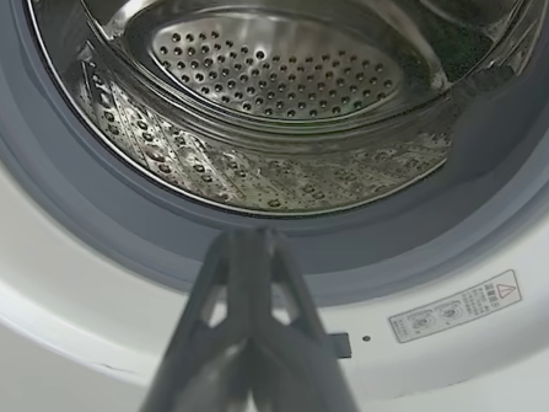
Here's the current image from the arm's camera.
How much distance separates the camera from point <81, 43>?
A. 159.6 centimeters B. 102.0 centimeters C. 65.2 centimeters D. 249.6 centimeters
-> C
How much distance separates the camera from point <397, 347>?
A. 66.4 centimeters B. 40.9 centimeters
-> B
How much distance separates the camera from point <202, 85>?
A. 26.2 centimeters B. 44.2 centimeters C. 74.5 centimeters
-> C
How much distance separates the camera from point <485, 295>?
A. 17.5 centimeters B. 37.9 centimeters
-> B
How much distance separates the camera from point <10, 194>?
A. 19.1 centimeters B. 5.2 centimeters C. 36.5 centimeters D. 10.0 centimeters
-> C
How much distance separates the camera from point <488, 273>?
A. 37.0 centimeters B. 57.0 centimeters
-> A
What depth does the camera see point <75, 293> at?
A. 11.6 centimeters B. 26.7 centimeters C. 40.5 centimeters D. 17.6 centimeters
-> C
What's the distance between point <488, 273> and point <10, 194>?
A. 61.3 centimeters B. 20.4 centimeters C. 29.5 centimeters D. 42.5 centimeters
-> C
